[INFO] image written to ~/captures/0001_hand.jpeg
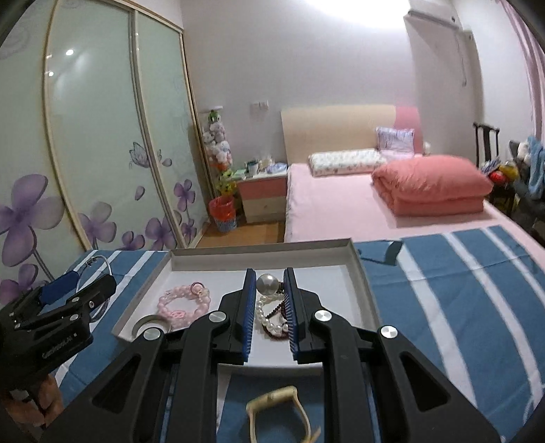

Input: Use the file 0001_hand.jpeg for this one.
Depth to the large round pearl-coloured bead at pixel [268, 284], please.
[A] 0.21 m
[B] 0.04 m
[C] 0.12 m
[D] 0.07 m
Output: C
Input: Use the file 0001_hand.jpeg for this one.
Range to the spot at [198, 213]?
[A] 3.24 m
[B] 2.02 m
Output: B
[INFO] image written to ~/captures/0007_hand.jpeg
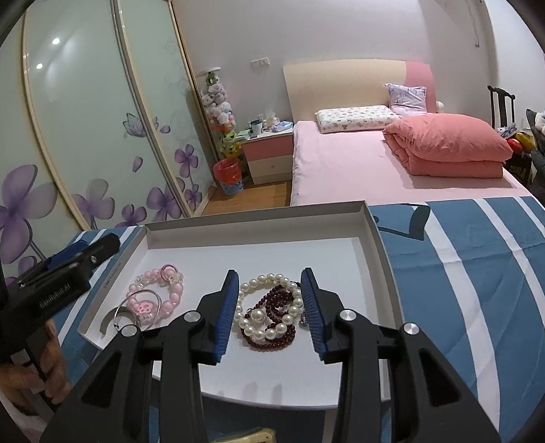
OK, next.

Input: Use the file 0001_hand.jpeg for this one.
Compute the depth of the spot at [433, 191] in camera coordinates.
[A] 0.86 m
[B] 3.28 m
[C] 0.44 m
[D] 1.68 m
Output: A
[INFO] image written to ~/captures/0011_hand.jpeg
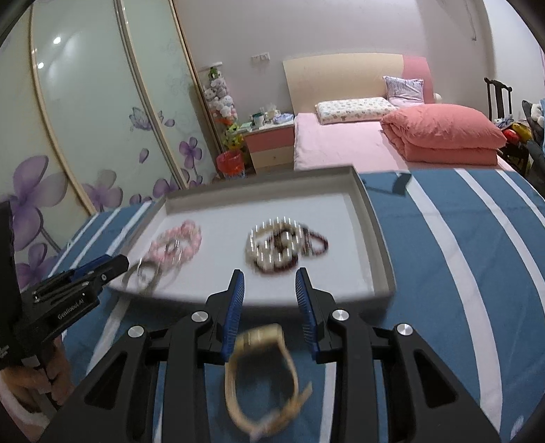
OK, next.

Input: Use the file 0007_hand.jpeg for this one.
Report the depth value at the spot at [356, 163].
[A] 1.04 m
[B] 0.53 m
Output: A
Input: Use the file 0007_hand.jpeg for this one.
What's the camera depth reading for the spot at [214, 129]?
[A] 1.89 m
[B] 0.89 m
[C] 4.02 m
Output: A
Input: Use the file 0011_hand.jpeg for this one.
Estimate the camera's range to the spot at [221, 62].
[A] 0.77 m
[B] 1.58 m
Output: B
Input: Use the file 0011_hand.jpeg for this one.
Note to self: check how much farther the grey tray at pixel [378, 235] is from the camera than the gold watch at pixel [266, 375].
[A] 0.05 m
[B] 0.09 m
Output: A
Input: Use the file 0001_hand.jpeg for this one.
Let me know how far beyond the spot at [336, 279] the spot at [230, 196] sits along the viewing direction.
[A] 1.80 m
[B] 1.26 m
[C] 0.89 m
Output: A
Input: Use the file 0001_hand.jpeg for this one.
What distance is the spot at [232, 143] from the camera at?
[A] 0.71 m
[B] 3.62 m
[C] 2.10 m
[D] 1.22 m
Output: C
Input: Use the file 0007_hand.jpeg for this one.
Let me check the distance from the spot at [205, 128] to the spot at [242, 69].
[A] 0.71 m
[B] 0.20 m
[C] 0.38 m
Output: A
